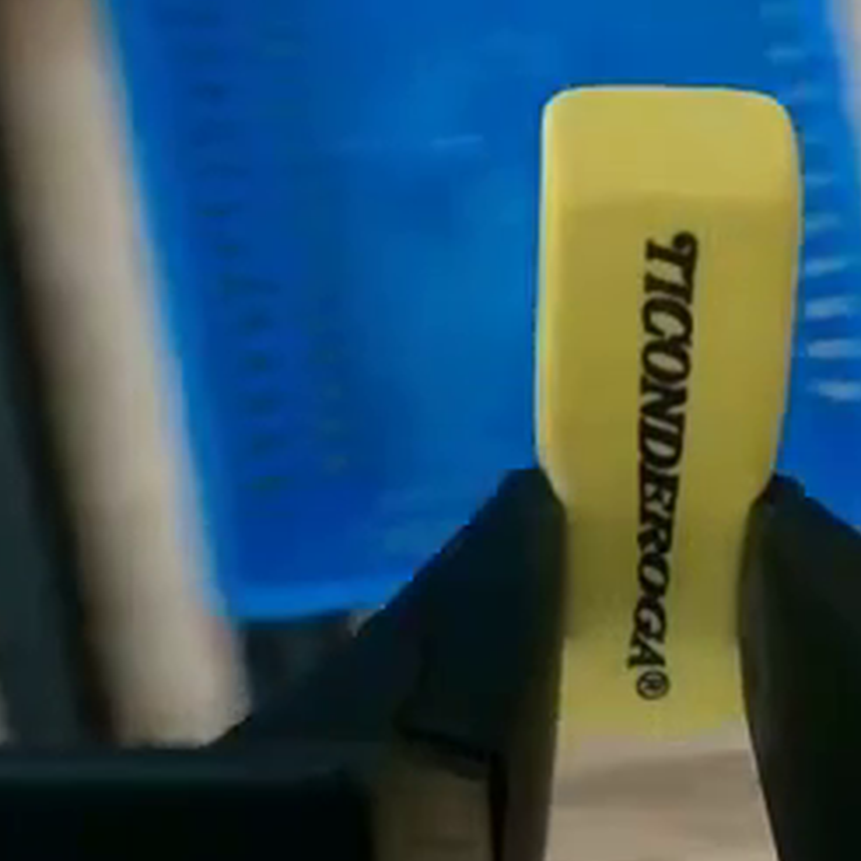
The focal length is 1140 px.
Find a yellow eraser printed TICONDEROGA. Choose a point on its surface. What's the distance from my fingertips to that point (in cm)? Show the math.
Where the fingertips would meet: at (640, 525), depth ≈ 11.0 cm
Yellow eraser printed TICONDEROGA: at (670, 159), depth ≈ 8.4 cm
Forward = object depth - fingertip depth = 8.4 - 11.0 = -2.6 cm
Right of the fingertips ≈ 0.0 cm
Down from the fingertips ≈ -3.1 cm
Straight-line distance = sqrt(forward^2 + right^2 + down^2) = sqrt((-2.6)^2 + 0.0^2 + (-3.1)^2) = 4.0 cm
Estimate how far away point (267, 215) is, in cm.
21.2
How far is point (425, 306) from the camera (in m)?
0.236
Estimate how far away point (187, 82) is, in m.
0.195
